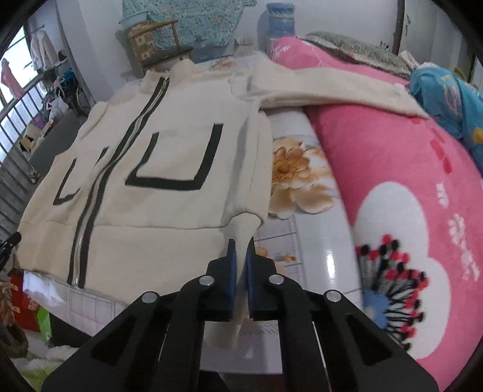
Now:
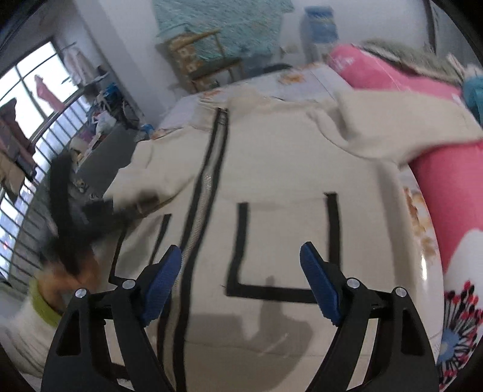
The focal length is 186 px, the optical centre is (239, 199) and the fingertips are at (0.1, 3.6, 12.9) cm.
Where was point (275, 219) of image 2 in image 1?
[174, 141]
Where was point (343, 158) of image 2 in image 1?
[237, 104]
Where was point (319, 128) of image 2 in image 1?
[229, 88]
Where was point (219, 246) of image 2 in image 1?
[132, 158]
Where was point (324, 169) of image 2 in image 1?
[221, 111]
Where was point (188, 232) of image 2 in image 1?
[116, 154]
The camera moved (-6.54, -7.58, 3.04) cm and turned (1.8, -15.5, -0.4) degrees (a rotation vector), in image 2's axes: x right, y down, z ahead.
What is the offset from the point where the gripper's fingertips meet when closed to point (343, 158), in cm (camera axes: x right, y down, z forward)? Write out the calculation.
Match in image 1: (237, 104)
Lens distortion: too large to triangulate
Depth ≈ 22.0 cm
Right of the camera ≈ 14.2 cm
Down from the camera ≈ -5.6 cm
Offset = (right, down, depth) - fingertips = (14.2, -5.6, 22.0) - (0.1, 3.6, 12.9) = (14.1, -9.2, 9.1) cm
Between the fingers? no
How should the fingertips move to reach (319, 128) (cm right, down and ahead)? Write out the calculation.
Match in image 1: (229, 88)
Lens distortion: too large to triangulate
Depth ≈ 26.2 cm
Right of the camera ≈ 12.9 cm
Down from the camera ≈ -11.4 cm
Offset = (right, down, depth) - fingertips = (12.9, -11.4, 26.2) - (0.1, 3.6, 12.9) = (12.8, -15.0, 13.3) cm
Between the fingers? no
